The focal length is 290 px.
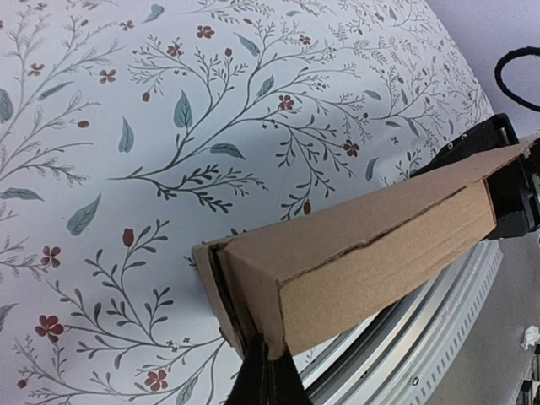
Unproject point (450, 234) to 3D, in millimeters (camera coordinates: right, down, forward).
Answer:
(90, 18, 122)

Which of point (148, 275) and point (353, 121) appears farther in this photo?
point (353, 121)

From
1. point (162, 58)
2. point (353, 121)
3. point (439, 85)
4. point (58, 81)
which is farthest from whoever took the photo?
point (439, 85)

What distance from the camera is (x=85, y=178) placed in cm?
16.2

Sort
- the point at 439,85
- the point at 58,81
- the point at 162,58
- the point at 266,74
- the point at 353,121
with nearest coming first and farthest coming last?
the point at 58,81, the point at 162,58, the point at 266,74, the point at 353,121, the point at 439,85

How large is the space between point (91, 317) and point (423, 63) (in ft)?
1.629

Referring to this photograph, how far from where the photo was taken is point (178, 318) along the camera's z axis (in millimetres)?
169

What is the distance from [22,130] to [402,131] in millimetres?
358

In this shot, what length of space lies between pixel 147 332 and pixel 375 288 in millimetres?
139

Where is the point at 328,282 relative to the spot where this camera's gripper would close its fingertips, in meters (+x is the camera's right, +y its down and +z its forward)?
(0.022, -0.022, 0.008)

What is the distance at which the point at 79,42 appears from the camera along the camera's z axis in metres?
0.172

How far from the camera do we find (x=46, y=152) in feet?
0.501

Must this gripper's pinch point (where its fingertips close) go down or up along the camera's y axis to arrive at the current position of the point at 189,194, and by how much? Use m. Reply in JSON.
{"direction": "up", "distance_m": 0.055}

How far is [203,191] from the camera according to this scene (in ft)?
0.634

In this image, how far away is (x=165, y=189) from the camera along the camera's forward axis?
0.183 m

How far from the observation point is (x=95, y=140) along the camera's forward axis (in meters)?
0.169

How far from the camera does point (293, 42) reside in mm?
257

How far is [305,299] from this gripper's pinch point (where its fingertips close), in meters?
0.022

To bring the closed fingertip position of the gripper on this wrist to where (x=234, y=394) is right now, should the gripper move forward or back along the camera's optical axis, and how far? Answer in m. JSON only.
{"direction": "back", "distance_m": 0.034}

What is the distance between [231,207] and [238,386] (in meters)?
0.144

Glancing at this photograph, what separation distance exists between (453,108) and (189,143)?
404 mm

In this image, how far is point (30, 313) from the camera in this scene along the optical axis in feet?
0.424

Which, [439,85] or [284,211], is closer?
[284,211]

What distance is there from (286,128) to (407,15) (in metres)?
0.381

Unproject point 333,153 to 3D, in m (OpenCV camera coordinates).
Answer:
(0.058, -0.040, 0.246)

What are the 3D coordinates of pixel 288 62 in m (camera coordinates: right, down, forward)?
(0.020, -0.128, 0.249)
